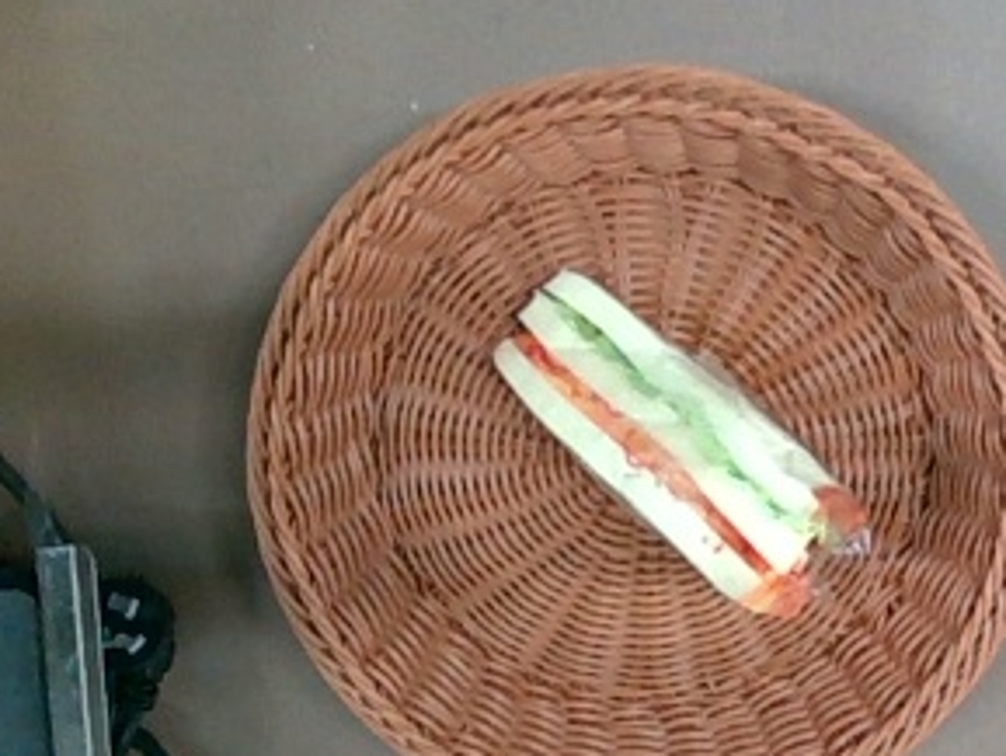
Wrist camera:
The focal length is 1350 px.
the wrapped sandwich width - 5 cm.
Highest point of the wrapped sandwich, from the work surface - 13 cm.
